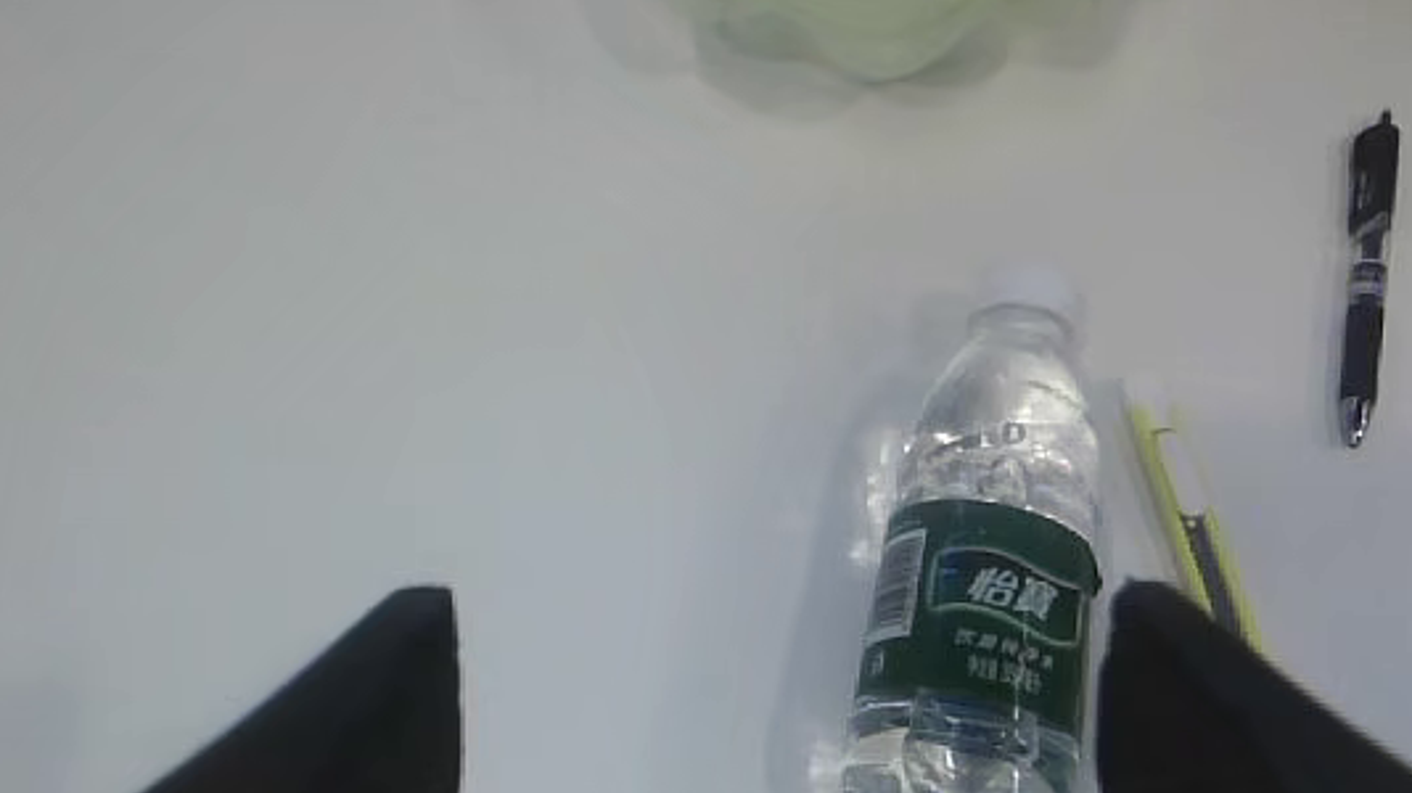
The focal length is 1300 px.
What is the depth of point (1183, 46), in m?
0.524
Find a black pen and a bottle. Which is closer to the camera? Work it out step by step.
Black pen: at (1373, 173), depth ≈ 47.9 cm
Bottle: at (974, 667), depth ≈ 33.0 cm
Depths: 33.0 < 47.9
Closer to the camera: bottle
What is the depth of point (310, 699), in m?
0.095
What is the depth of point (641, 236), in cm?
47.4
